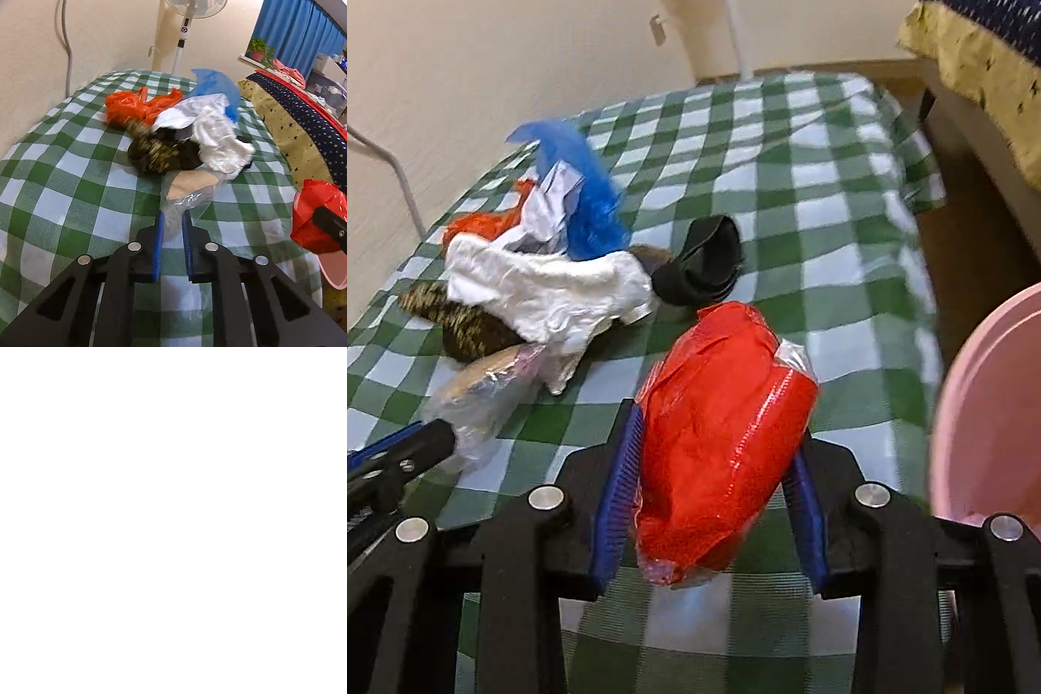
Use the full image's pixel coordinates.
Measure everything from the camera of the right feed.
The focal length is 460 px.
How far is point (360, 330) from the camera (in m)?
0.31
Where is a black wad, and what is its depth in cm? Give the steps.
Pixel: (704, 258)
Edge pixels: (682, 247), (733, 289)
Span in pixels = sqrt((733 - 682)^2 + (289 - 247)^2) = 66 px
True span: about 3.7 cm
Distance = focal length * true span / span in pixels = 460 * 3.7 / 66 = 25.8 cm
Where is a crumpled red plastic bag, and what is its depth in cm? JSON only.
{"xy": [723, 408], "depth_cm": 9.9}
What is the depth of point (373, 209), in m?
0.38
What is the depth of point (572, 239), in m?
0.25
